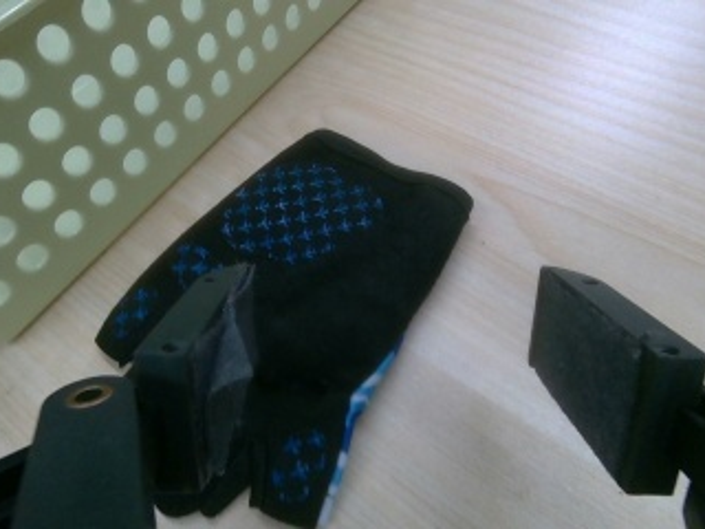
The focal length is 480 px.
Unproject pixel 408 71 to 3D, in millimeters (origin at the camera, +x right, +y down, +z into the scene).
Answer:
(24, -83, 206)

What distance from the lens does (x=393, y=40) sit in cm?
21.6

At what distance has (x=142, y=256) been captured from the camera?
17.4cm

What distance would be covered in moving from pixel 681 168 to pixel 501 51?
0.284ft

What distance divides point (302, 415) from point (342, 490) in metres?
0.023

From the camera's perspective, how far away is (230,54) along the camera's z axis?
176 millimetres

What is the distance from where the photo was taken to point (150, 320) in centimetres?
15.2

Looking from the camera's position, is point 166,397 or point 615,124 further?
point 615,124

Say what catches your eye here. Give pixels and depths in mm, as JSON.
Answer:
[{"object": "glove", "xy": [324, 243], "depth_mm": 156}, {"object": "perforated basket", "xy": [49, 142], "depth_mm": 135}]

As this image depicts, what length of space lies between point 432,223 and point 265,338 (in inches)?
2.55

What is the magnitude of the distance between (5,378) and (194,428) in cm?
12.9

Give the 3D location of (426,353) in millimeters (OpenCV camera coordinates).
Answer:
(23, 27, 148)

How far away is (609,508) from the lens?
124 mm

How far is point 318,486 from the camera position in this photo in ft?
0.413

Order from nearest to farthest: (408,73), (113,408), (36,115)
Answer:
(113,408)
(36,115)
(408,73)

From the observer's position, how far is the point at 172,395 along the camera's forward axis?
0.067 m

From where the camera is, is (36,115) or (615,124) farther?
(615,124)

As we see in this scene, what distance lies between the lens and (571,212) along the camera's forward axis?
0.166 m
